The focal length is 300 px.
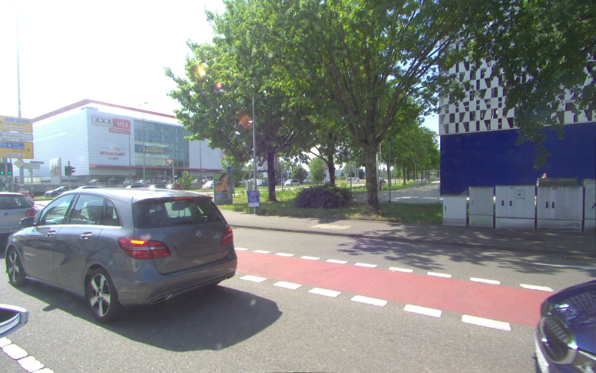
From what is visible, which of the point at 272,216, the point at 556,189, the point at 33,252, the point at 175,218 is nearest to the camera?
the point at 175,218

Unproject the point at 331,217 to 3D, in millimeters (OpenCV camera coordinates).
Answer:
(1587, 1135, 14361)

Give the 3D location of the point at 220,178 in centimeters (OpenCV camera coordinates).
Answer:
(-585, -96, 2295)

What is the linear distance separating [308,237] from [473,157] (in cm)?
1940

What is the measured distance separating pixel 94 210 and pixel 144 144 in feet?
141

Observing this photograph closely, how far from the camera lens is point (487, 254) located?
765cm

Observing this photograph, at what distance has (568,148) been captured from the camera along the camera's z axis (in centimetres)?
2084

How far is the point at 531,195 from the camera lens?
33.6 ft

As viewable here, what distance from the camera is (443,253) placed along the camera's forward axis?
778 centimetres

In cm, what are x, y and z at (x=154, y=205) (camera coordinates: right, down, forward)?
(-174, 15, 369)

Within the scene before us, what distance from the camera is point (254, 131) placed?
18.0 m

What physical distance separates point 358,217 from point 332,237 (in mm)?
3680

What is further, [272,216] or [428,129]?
[428,129]

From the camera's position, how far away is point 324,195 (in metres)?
18.4

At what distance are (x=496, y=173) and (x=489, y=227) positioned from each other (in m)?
14.9

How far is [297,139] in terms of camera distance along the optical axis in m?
24.0

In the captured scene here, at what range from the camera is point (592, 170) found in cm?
2025

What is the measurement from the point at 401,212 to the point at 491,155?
45.7 ft

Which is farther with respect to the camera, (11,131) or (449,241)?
(11,131)

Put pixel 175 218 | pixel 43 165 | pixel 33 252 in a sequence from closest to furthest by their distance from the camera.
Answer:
pixel 175 218 < pixel 33 252 < pixel 43 165

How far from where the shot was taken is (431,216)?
13.0m

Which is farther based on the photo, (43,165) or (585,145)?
(43,165)

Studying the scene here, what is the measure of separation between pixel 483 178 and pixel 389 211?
504 inches
